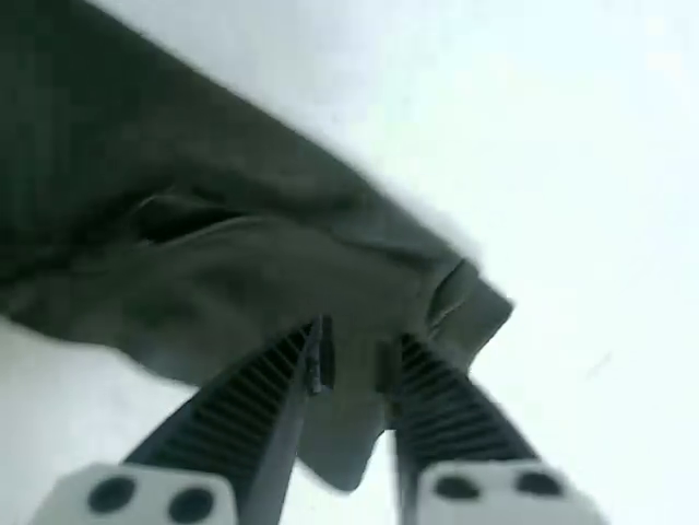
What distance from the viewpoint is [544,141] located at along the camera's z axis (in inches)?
7.57

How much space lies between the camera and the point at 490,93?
0.185m

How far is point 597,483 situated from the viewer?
244mm

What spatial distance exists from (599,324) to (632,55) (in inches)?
4.33

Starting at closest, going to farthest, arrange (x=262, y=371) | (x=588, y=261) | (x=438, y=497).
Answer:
(x=438, y=497) < (x=262, y=371) < (x=588, y=261)

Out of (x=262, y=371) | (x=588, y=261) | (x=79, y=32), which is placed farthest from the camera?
(x=588, y=261)

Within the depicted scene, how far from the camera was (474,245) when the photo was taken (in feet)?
0.663

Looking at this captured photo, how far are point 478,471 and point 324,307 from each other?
0.125m

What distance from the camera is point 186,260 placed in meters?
0.187

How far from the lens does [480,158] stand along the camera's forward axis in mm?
192

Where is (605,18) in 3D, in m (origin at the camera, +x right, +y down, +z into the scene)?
(0.090, -0.090, 0.181)

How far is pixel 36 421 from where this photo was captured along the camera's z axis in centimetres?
21.1

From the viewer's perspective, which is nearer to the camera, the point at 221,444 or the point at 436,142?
the point at 221,444

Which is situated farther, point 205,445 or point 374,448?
point 374,448

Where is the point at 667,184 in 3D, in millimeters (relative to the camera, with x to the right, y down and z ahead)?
(125, -32, 202)

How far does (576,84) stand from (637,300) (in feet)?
0.318

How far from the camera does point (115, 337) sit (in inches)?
7.69

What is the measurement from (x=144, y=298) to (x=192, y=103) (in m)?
0.076

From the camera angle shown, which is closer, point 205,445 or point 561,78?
point 205,445

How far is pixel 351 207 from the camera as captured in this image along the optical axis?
188mm

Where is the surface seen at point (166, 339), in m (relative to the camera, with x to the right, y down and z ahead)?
(-0.078, 0.031, 0.198)

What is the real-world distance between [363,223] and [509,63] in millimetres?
80

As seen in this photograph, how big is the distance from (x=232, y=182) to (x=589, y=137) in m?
0.138
